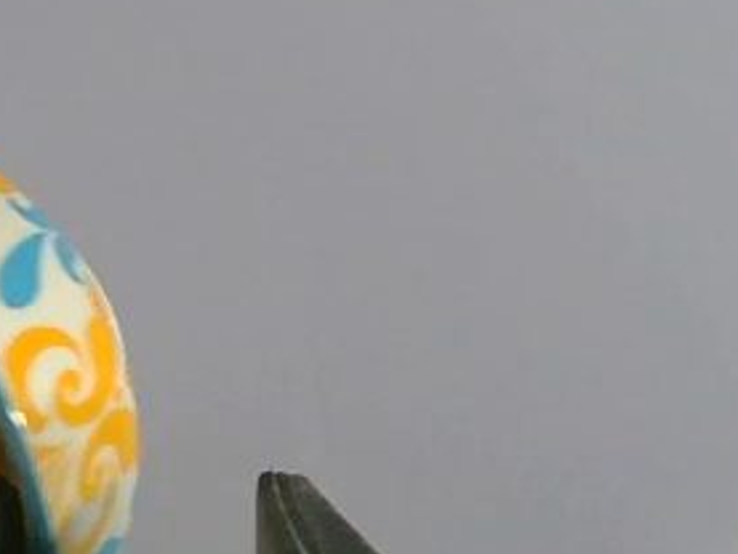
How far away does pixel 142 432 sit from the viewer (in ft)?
1.91

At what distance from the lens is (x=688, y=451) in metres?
0.60

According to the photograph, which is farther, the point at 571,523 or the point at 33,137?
the point at 571,523

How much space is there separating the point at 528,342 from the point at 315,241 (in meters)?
0.13

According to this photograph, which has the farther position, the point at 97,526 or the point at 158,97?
the point at 158,97

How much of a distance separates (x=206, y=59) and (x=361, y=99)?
8.5cm

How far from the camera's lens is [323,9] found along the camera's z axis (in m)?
0.57

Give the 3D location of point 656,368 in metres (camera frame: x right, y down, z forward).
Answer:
(0.153, 0.051, 0.600)

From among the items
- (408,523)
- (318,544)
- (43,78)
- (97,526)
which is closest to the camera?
(318,544)

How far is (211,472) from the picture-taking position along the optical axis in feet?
1.88

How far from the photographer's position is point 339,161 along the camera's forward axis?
0.57m

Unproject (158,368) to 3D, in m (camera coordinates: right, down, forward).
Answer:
(-0.116, 0.051, 0.566)

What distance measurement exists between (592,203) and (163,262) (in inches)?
9.16

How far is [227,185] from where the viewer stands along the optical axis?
1.858ft

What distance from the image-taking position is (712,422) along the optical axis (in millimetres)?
605

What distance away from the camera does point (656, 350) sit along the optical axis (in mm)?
599

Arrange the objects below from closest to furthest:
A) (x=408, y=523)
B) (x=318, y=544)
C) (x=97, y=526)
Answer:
(x=318, y=544), (x=97, y=526), (x=408, y=523)

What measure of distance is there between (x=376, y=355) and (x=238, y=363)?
7.6cm

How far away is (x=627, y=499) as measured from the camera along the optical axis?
0.60 m

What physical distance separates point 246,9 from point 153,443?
240mm

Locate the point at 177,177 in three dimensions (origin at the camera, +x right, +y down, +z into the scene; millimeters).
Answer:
(-104, -54, 562)

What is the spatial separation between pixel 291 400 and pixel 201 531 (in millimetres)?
90

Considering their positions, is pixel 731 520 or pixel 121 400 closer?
pixel 121 400
